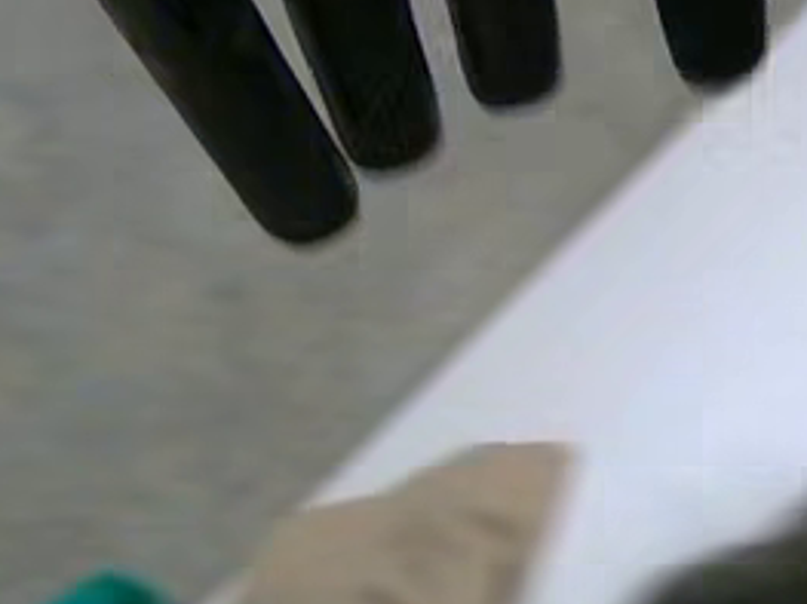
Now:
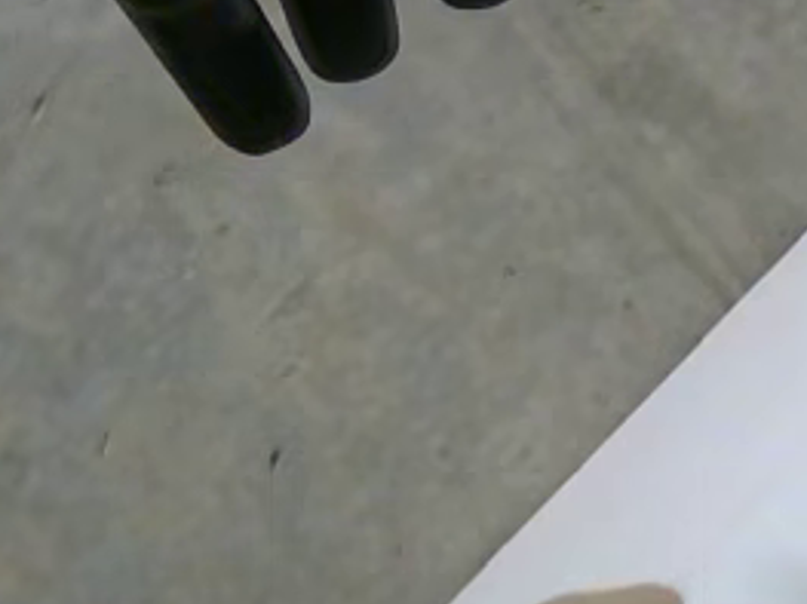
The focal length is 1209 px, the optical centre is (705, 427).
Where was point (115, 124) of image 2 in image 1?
out of view
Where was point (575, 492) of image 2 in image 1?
[499, 332]
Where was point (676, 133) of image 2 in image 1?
out of view
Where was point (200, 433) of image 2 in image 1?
[160, 270]
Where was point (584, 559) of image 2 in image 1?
[502, 402]
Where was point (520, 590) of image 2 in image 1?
[447, 421]
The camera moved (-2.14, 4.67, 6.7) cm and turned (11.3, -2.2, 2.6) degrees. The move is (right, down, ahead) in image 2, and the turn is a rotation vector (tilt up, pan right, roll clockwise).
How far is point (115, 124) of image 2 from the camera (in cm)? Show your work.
In image 1: out of view, so can't triangulate
Depth ≈ 47.9 cm
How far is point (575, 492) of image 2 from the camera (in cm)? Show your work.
In image 1: (499, 332)
Lens distortion: small
Without the rotation = (499, 332) rotated by (-11.3, 2.2, -2.6) degrees = (547, 580)
Parallax in y = 580 − 492 = 88 px
Pixels from centre = 580 − 427 = 153 px
Depth = (focal length × move down − pixels from centre × move ahead) ÷ parallax = (1209 × 4.67 − 153 × 6.7) ÷ 88 = (5646.03 − 1025.1) ÷ 88 = 4620.93 ÷ 88 = 52.5 cm
